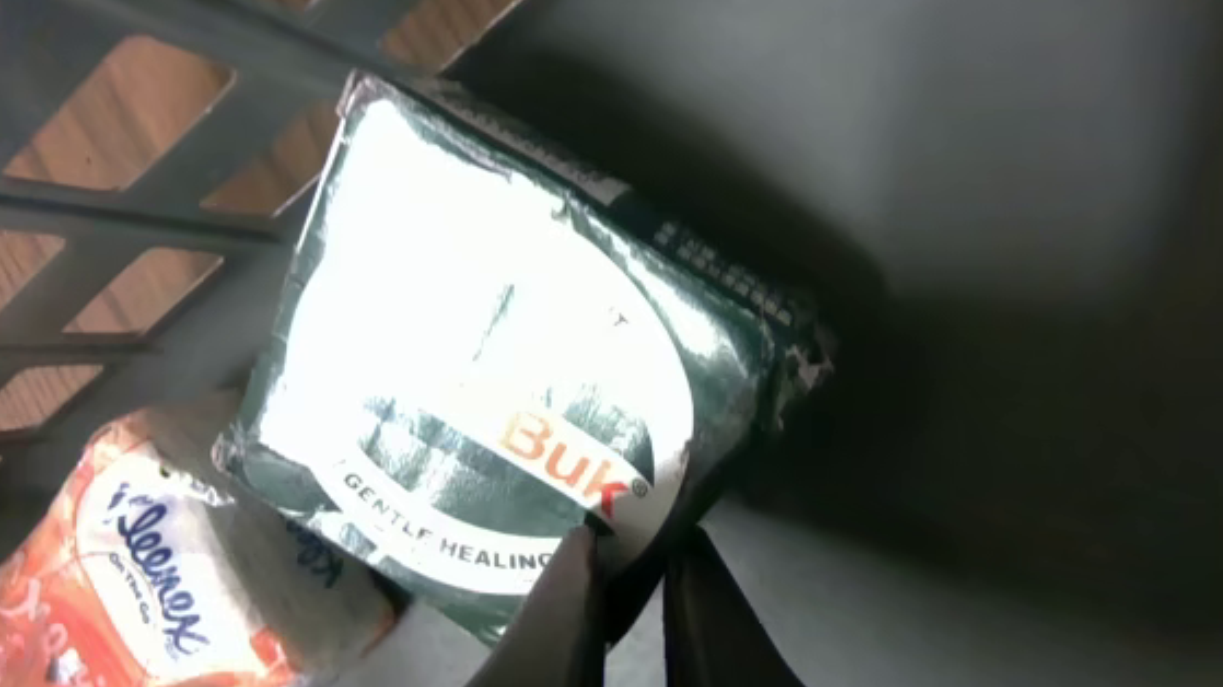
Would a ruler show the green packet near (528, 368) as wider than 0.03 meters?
Yes.

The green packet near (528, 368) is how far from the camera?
About 0.085 meters.

